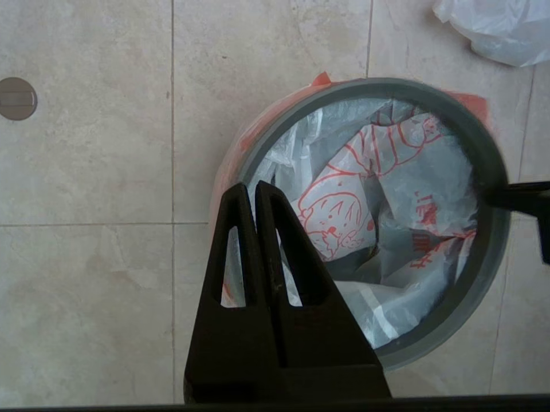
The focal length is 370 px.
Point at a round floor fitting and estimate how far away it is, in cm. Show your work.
Pixel: (15, 99)
Edges: (2, 115), (27, 82)
Apparent size = sqrt((27 - 2)^2 + (115 - 82)^2) = 41 px
Physical size ≈ 6.0 cm
Distance = focal length * physical size / apparent size = 370 * 6.0 / 41 = 54.1 cm
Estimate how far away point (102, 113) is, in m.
0.555
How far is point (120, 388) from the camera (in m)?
0.624
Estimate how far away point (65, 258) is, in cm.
58.0
